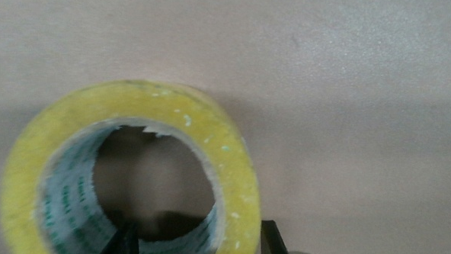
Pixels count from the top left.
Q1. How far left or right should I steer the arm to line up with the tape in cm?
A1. Close to 6.2 cm to the left.

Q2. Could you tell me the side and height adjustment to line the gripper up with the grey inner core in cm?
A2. 5.7 cm to the left and 1.2 cm up should do it.

